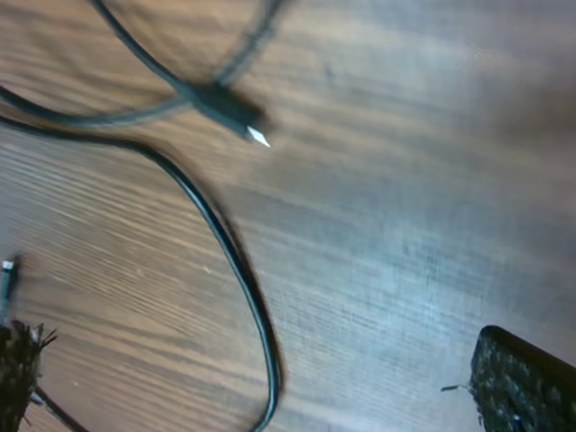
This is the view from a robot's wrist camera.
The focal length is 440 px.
**Relative to where the hand is now, is the small plug at (x=220, y=105) left or right?
A: left B: right**
A: left

**gripper pushed 40 millimetres where it points... still short of the small plug at (x=220, y=105)?
A: No B: Yes**
B: Yes

